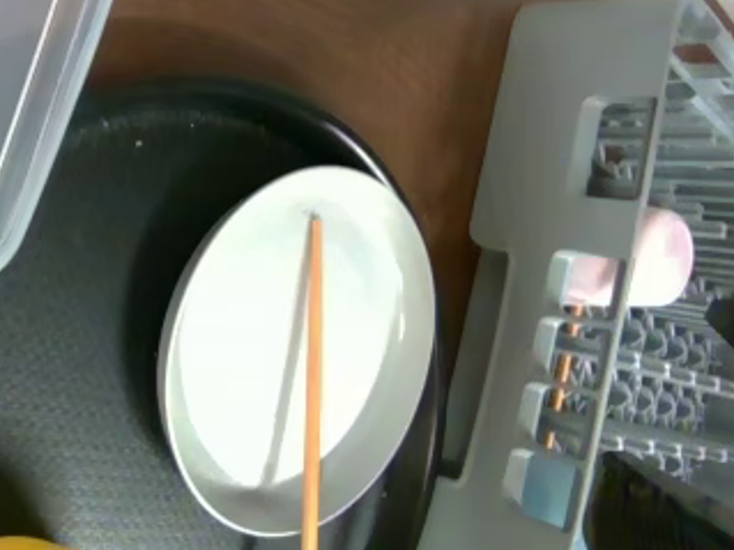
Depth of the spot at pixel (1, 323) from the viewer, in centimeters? 26.9cm
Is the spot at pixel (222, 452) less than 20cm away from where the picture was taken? nope
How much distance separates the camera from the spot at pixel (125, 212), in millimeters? 306mm
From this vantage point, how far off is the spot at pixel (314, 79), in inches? 15.2in
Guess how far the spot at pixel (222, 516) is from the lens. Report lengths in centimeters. 34.7cm
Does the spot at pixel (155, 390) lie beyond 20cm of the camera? yep
